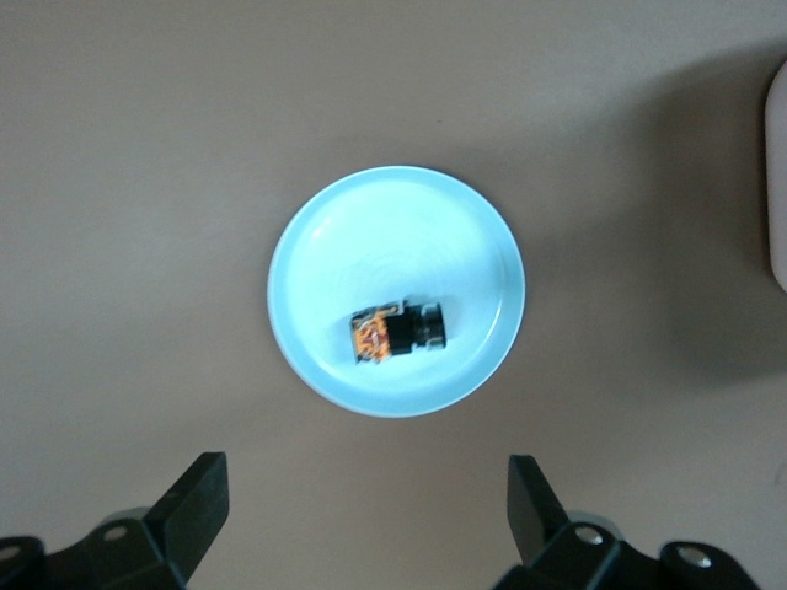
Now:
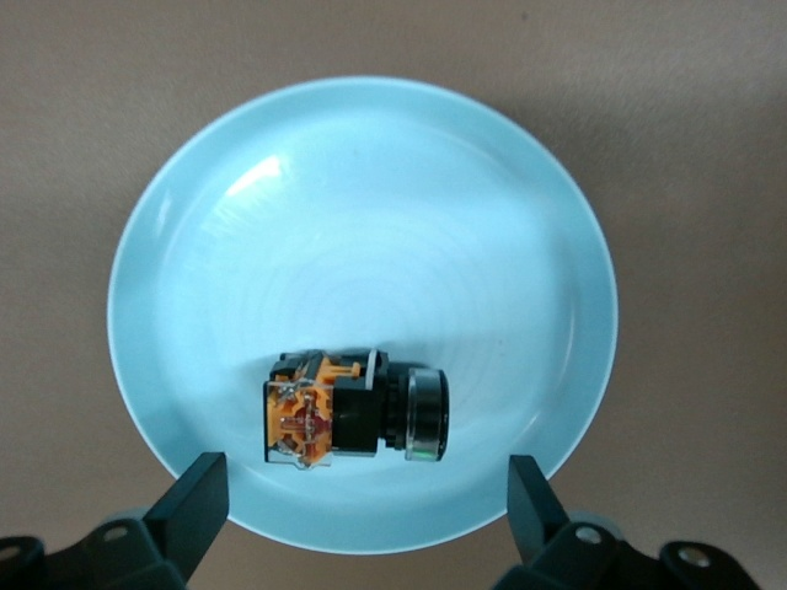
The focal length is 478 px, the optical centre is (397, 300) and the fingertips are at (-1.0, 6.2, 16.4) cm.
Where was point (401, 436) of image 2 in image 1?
[422, 337]
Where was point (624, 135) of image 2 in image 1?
[503, 164]
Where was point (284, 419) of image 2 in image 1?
[362, 339]
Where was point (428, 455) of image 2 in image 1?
[438, 346]
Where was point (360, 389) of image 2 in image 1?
[397, 315]
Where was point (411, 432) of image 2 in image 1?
[427, 334]
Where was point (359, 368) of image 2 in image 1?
[395, 308]
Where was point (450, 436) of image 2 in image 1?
[452, 343]
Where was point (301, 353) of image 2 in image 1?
[364, 310]
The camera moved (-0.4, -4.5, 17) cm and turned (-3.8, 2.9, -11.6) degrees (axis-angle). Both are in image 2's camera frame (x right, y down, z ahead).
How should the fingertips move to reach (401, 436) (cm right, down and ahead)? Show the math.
Same point in image 1: (422, 337)
Lens distortion: small
With the camera's turn undone = (422, 337) rotated by (3.8, -2.9, 11.6) degrees = (393, 307)
Disparity in y = 307 - 436 = -129 px
Pixels from centre = 307 - 300 = 7 px
Depth = (focal length * move down - pixels from centre * move ahead) / disparity = (478 * (-4.5) - 7 * 17) / (-129) = (-2151 - 119) / (-129) = -2270 / (-129) = 17.6 cm
Right of the camera = (x - centre x) * depth / focal length = (401 - 397) * 17.6 / 478 = 0.1 cm
Down from the camera = (y - centre y) * depth / focal length = (436 - 300) * 17.6 / 478 = 5.0 cm
Offset = (right, down, depth) - fingertips = (0.1, 5.0, 17.6) - (-1.0, 6.2, 16.4) = (1.1, -1.2, 1.2) cm
Between the fingers? maybe
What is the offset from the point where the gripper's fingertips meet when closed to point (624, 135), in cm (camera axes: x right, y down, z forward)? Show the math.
Same point in image 1: (503, 164)
Lens distortion: small
With the camera's turn undone = (503, 164) rotated by (3.8, -2.9, 11.6) degrees = (508, 153)
Disparity in x = 508 - 624 = -116 px
Pixels from centre = 508 - 397 = 111 px
Depth = (focal length * move right - pixels from centre * move ahead) / disparity = (478 * (-0.4) - 111 * 17) / (-116) = (-191.2 - 1887) / (-116) = -2078.2 / (-116) = 17.9 cm
Right of the camera = (x - centre x) * depth / focal length = (624 - 397) * 17.9 / 478 = 8.5 cm
Down from the camera = (y - centre y) * depth / focal length = (135 - 300) * 17.9 / 478 = -6.2 cm
Offset = (right, down, depth) - fingertips = (8.5, -6.2, 17.9) - (-1.0, 6.2, 16.4) = (9.5, -12.4, 1.5) cm
Between the fingers? no
